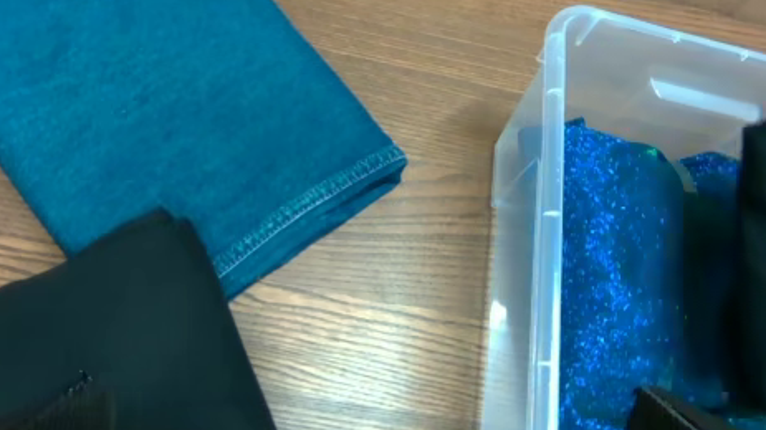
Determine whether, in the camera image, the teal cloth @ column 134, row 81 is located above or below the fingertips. Above.
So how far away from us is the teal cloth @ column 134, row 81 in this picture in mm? 366mm.
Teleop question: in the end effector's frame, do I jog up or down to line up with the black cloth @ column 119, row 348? Down.
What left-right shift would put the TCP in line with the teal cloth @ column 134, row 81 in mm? 160mm left.
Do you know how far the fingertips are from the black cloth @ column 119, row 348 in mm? 233mm.
